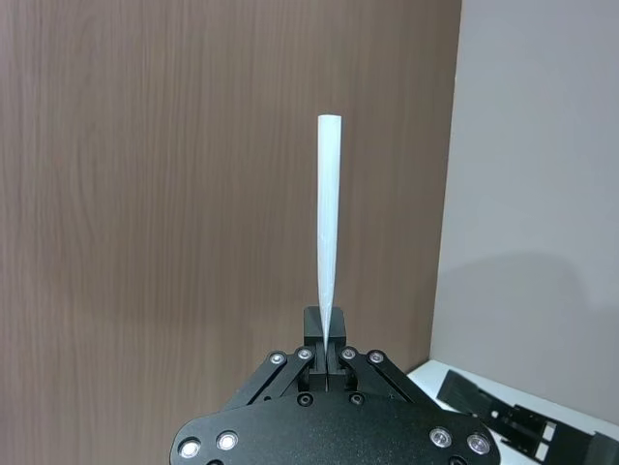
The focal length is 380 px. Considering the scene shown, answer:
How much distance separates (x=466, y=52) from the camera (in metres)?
0.667

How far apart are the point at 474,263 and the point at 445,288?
7.7 centimetres

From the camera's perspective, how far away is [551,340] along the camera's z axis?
621 mm

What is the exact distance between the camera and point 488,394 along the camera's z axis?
0.219m

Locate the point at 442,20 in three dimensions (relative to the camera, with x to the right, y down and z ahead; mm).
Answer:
(215, -350, 613)

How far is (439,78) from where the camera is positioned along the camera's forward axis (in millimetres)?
635

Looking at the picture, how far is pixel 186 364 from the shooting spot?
34.8 cm

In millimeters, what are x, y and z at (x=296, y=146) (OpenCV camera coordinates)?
(-15, -96, 407)

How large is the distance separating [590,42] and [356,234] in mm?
444

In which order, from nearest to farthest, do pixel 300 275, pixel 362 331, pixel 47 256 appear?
pixel 47 256, pixel 300 275, pixel 362 331

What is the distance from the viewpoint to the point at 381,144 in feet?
1.742

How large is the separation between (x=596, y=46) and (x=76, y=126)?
0.669 meters

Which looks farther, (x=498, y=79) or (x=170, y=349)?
(x=498, y=79)

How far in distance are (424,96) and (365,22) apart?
18.4 centimetres

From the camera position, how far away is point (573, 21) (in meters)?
0.560

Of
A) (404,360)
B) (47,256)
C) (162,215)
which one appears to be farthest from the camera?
(404,360)

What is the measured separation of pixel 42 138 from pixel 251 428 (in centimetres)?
24.3

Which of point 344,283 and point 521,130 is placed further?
point 521,130

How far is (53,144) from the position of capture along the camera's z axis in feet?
0.819

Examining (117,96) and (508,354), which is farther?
(508,354)

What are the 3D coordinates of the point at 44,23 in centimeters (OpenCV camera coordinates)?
(-16.4, -13.2, 23.4)

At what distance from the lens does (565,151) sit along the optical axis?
0.581 metres

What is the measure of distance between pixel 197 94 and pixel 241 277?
17.2 centimetres
